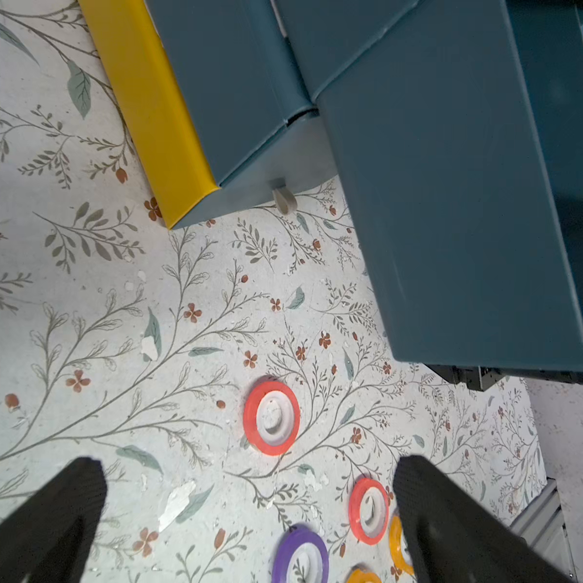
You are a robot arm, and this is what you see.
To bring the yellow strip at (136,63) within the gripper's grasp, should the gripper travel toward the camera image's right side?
No.
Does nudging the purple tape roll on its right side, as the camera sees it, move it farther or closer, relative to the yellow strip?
Closer.
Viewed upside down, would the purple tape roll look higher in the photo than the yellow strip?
Yes.
